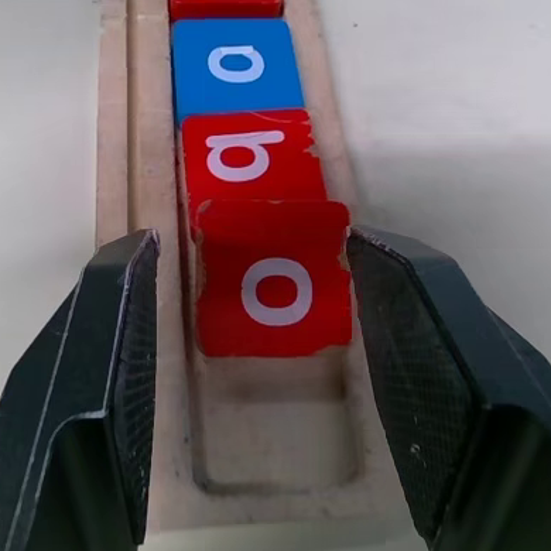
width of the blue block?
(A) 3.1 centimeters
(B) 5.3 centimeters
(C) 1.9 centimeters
A
